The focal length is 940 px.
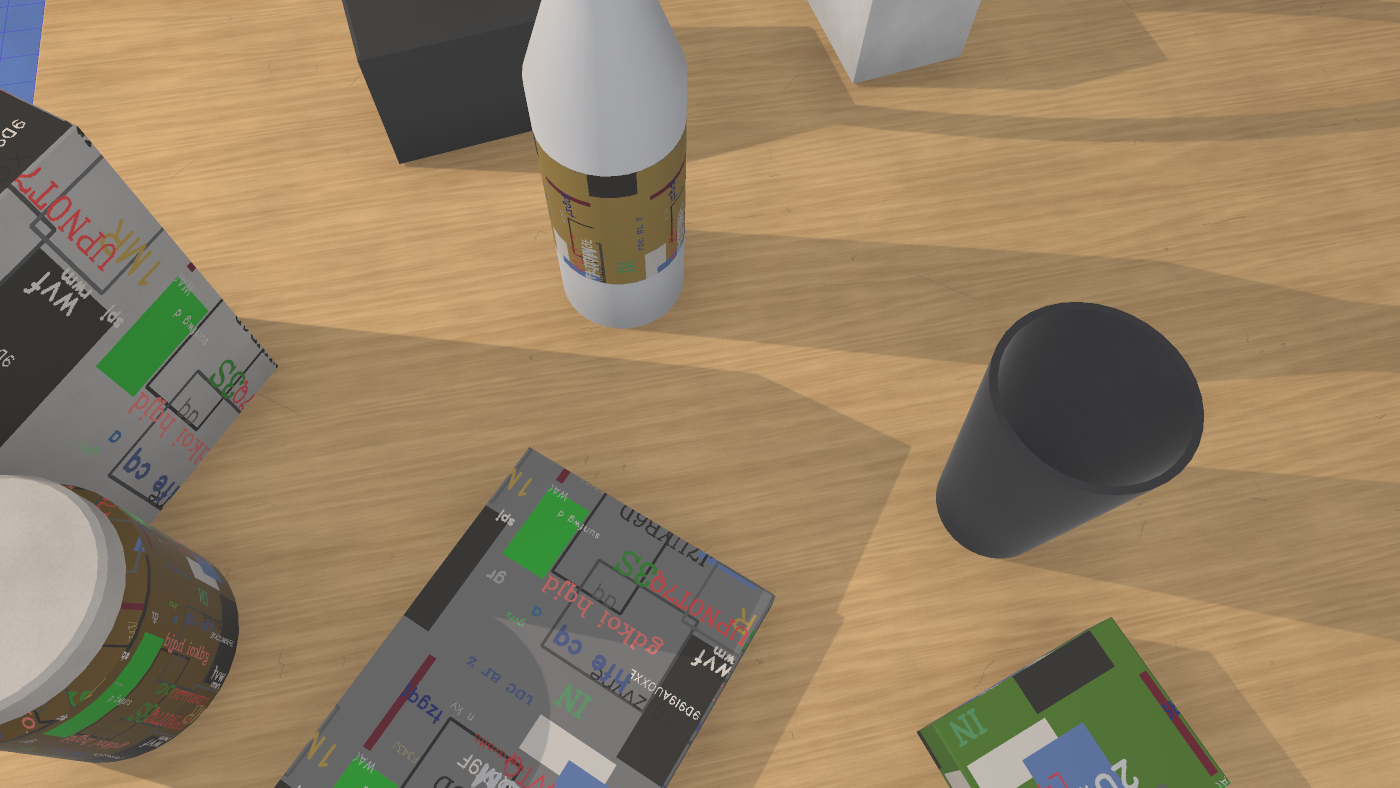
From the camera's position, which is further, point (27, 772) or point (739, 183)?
point (739, 183)

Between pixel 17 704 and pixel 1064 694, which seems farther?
pixel 1064 694

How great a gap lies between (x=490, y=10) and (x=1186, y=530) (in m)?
0.395

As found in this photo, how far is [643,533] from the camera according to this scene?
1.281 ft

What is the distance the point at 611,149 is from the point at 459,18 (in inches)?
6.08

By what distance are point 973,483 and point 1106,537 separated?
0.323ft

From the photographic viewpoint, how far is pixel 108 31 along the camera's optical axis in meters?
0.526

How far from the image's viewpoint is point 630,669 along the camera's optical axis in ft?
1.203

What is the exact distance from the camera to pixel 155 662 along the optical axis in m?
0.324

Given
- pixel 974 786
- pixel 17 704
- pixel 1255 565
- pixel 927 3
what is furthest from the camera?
pixel 927 3

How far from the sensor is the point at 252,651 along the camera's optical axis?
38.4cm

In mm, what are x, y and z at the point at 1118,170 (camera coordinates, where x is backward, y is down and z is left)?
(-502, -120, -224)

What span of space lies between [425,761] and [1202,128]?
0.501m

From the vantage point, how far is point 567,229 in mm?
391

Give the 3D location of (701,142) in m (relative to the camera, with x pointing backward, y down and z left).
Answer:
(-0.503, -0.135, -0.001)

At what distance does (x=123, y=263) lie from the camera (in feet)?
1.084

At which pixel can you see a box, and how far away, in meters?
(1073, 726), 0.353 meters

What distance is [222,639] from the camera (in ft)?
1.203
